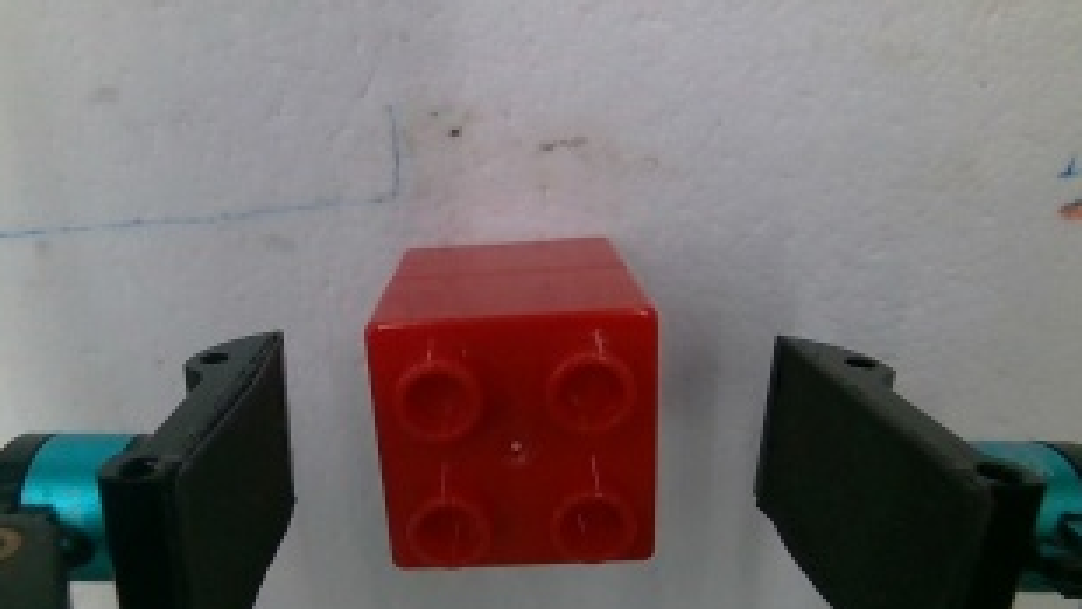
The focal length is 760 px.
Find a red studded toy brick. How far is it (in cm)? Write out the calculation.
Location: (509, 334)
Edges: (375, 407), (655, 398)
Size in pixels = √((655 - 375)² + (407 - 398)²) = 280 px
Real size ≈ 3.0 cm
Depth = focal length · real size / size in pixels = 760 · 3.0 / 280 = 8.1 cm
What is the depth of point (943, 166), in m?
0.111
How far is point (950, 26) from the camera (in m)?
0.105
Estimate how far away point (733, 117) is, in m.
0.110
